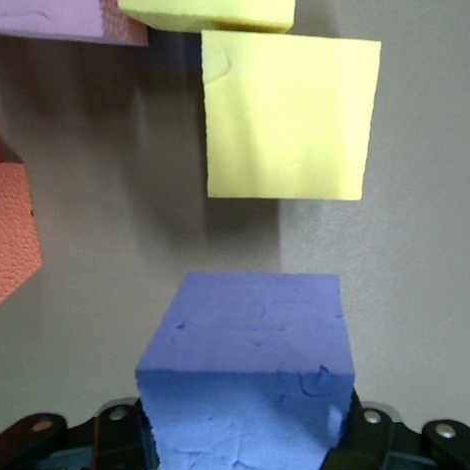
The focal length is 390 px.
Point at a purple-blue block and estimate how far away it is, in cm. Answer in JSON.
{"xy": [245, 373], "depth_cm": 10.3}
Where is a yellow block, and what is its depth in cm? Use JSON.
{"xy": [290, 97], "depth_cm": 14.0}
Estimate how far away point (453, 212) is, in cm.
22.7
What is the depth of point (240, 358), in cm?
10.7
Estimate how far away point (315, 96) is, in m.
0.140
